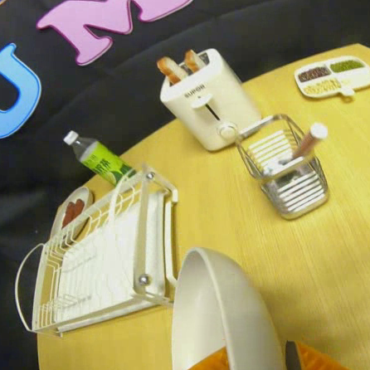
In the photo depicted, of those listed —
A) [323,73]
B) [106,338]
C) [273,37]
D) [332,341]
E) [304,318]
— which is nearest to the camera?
[332,341]

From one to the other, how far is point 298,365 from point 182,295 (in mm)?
149

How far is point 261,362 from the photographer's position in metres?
0.078

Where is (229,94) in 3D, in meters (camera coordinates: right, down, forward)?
(0.061, -0.170, 0.420)

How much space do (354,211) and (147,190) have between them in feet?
1.012

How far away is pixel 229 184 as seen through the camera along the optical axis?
0.430 m

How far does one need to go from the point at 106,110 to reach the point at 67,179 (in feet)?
1.067

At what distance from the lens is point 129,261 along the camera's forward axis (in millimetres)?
455

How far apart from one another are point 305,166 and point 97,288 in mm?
441

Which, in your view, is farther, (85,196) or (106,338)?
(85,196)

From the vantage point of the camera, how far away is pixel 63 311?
522 millimetres

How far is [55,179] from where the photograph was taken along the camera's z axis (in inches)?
36.22

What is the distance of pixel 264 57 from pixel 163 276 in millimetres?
708

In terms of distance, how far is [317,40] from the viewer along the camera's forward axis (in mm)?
650

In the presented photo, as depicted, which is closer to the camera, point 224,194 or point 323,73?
point 224,194

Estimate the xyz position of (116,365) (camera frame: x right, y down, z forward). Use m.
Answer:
(-0.143, 0.320, 0.348)

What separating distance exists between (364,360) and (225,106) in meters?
0.439

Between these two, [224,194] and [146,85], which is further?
[146,85]

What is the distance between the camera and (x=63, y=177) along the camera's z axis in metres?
0.922

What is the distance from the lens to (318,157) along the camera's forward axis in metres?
0.351

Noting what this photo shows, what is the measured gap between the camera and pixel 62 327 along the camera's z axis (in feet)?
1.572

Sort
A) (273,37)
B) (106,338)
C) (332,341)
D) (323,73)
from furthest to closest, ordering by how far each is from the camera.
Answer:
(273,37)
(323,73)
(106,338)
(332,341)

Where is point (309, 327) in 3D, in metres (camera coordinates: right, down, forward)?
(0.116, 0.159, 0.211)
